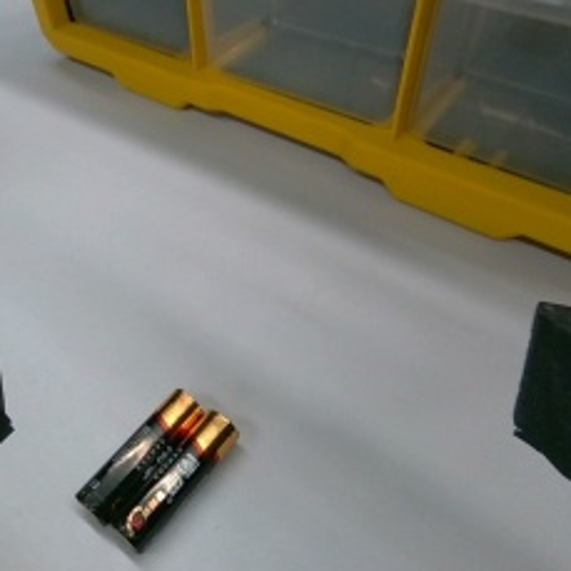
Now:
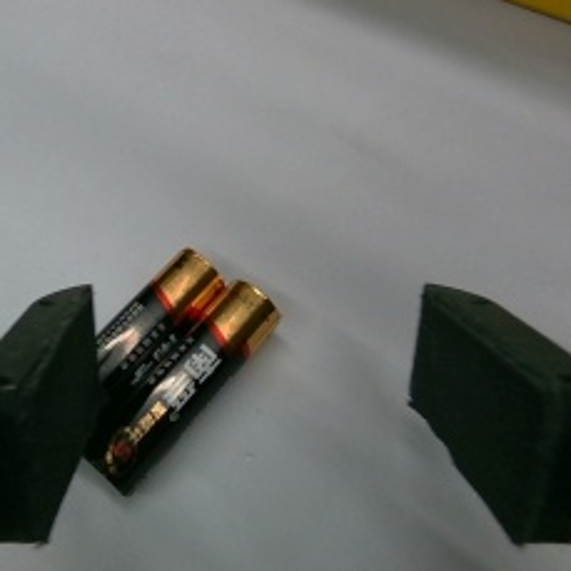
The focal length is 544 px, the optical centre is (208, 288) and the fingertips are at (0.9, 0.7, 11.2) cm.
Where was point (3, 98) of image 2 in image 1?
[46, 276]
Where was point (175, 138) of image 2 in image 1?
[169, 307]
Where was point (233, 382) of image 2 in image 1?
[208, 478]
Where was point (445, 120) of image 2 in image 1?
[358, 291]
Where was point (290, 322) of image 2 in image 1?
[248, 437]
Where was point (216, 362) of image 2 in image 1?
[196, 464]
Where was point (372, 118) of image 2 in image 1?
[309, 289]
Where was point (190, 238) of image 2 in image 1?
[180, 381]
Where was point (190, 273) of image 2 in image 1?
[181, 405]
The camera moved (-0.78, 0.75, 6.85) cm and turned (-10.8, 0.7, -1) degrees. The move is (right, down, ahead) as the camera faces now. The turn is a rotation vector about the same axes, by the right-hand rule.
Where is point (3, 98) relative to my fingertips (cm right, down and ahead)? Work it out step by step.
In image 1: (46, 276)
Lens distortion: small
Without the rotation = (46, 276) rotated by (10.8, -0.7, 1) degrees = (36, 168)
Parallax in y = 168 - 98 = 70 px
Pixels from centre = 168 - 288 = -120 px
Depth = (focal length × move down - pixels from centre × move ahead) / parallax = (544 × 0.75 - (-120) × 6.85) / 70 = (408 - (-822)) / 70 = 1230 / 70 = 17.6 cm
Right of the camera = (x - centre x) × depth / focal length = (3 - 208) × 17.6 / 544 = -6.6 cm
Down from the camera = (y - centre y) × depth / focal length = (98 - 288) × 17.6 / 544 = -6.1 cm
Offset = (right, down, depth) - fingertips = (-6.6, -6.1, 17.6) - (0.9, 0.7, 11.2) = (-7.5, -6.8, 6.4) cm
Between the fingers? no
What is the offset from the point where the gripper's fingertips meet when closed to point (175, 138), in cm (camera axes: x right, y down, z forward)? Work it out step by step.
In image 1: (169, 307)
Lens distortion: small
Without the rotation = (169, 307) rotated by (10.8, -0.7, 1) degrees = (162, 203)
Parallax in y = 203 - 138 = 65 px
Pixels from centre = 203 - 288 = -85 px
Depth = (focal length × move down - pixels from centre × move ahead) / parallax = (544 × 0.75 - (-85) × 6.85) / 65 = (408 - (-582.25)) / 65 = 990.25 / 65 = 15.2 cm
Right of the camera = (x - centre x) × depth / focal length = (175 - 208) × 15.2 / 544 = -0.9 cm
Down from the camera = (y - centre y) × depth / focal length = (138 - 288) × 15.2 / 544 = -4.2 cm
Offset = (right, down, depth) - fingertips = (-0.9, -4.2, 15.2) - (0.9, 0.7, 11.2) = (-1.8, -4.9, 4.0) cm
Between the fingers? no
